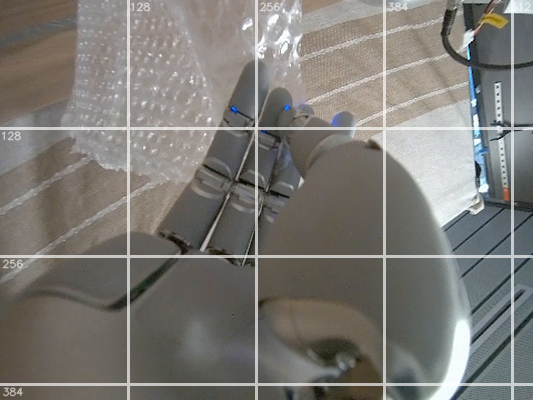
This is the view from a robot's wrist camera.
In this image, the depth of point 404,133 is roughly 83.3 centimetres.
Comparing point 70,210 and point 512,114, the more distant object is point 512,114.
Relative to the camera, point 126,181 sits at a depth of 63.2 centimetres.
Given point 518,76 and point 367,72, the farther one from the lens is point 518,76.
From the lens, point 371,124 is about 79.1 centimetres away.
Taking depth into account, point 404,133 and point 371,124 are 14.8 centimetres apart.
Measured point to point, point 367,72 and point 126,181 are 74.6 centimetres apart.
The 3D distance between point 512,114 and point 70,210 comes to 236.9 centimetres.
